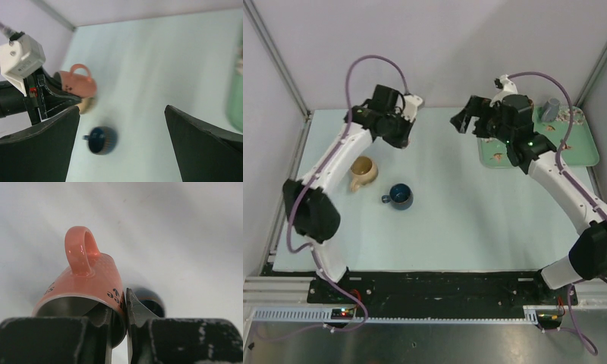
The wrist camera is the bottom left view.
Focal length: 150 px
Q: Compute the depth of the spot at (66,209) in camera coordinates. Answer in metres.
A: 0.321 metres, roughly.
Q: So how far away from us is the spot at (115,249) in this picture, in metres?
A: The depth is 0.334 metres.
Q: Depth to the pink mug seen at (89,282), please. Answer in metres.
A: Somewhere near 0.098 metres.
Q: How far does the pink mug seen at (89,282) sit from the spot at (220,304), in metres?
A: Just about 0.367 metres.
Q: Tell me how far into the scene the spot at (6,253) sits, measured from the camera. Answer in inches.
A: It's 13.5 inches away.
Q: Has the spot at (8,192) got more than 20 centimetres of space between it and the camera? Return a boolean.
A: true
